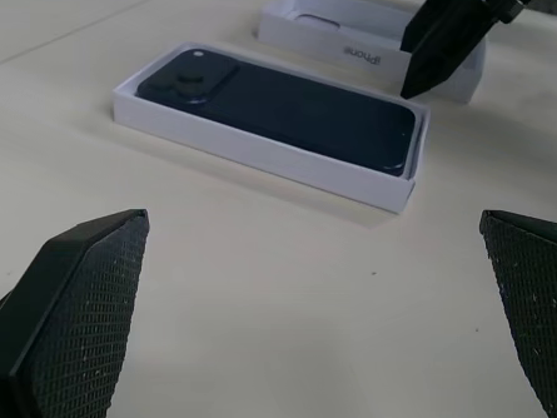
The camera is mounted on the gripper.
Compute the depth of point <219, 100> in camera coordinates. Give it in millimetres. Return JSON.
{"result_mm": 278}
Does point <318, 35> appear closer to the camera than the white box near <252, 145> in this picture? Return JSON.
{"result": false}
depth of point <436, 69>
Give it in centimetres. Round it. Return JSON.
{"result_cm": 33}
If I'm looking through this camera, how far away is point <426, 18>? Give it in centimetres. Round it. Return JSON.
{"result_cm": 34}
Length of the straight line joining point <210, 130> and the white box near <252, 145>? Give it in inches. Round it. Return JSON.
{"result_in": 1}
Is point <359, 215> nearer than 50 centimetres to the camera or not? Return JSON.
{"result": true}
